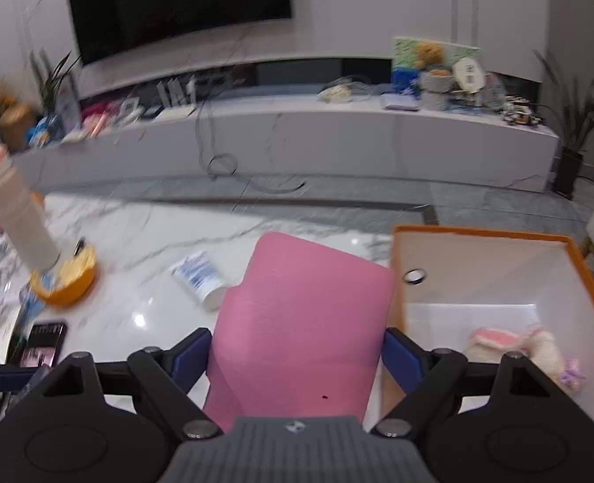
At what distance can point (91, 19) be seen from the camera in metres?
1.16

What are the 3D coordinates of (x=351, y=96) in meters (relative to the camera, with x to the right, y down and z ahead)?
(0.241, -0.648, 1.355)

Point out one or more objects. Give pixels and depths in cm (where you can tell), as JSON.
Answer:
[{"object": "orange bowl", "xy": [66, 275], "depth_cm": 42.0}, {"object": "white bottle", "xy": [18, 214], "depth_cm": 39.2}, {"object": "pink-covered book", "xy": [299, 324], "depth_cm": 11.5}, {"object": "phone", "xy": [42, 346], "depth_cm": 33.5}, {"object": "pink-eared plush", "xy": [519, 346]}, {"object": "orange box", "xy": [549, 296], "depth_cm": 30.0}]

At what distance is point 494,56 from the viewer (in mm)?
1124

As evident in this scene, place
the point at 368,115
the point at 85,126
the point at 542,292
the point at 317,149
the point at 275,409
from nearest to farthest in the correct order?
the point at 275,409
the point at 542,292
the point at 368,115
the point at 317,149
the point at 85,126

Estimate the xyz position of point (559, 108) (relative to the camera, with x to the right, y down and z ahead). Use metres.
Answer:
(1.310, -0.681, 1.151)

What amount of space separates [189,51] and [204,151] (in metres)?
0.54

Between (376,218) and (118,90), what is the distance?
1569 mm

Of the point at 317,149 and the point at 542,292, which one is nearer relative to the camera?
the point at 542,292

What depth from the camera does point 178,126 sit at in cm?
137.8

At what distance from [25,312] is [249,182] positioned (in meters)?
1.15

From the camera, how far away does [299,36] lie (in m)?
1.27

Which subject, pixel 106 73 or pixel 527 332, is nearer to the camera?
pixel 527 332

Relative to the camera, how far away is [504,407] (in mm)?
56

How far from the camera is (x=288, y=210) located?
126.2cm

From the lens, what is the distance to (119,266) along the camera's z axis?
467 mm

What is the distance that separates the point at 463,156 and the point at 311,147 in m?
0.66

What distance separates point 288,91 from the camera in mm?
1483
